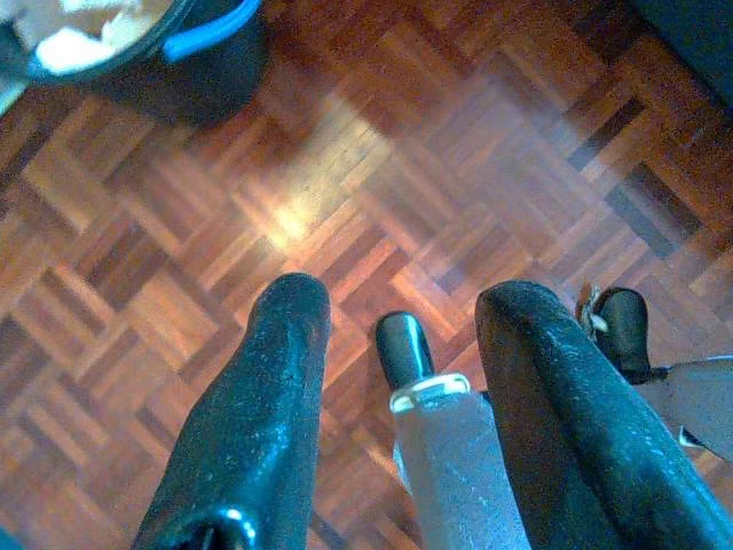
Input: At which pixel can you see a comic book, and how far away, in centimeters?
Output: no comic book visible
